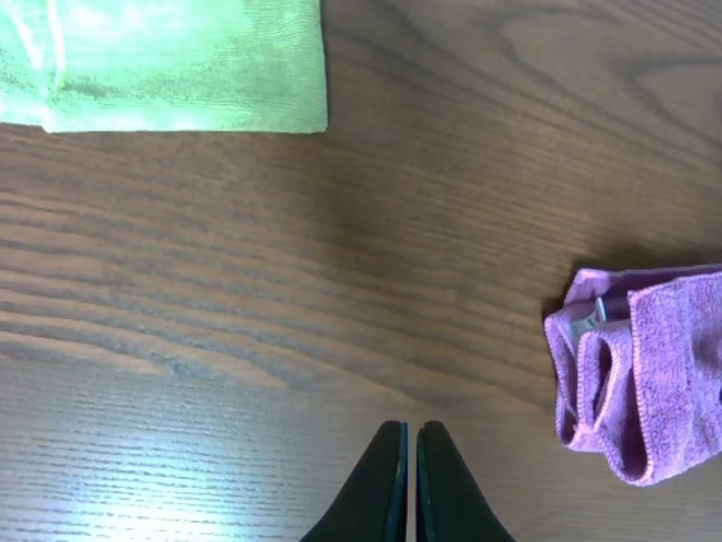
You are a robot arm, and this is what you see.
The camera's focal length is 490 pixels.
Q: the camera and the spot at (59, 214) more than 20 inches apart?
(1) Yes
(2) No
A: (2) No
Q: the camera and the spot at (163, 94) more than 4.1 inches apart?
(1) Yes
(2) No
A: (1) Yes
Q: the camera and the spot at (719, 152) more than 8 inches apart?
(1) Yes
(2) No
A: (1) Yes
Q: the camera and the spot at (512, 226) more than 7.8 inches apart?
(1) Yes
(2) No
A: (1) Yes
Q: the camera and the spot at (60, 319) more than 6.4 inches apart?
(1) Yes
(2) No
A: (1) Yes
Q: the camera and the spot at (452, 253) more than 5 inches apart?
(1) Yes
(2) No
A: (1) Yes
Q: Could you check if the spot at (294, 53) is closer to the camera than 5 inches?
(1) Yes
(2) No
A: (2) No
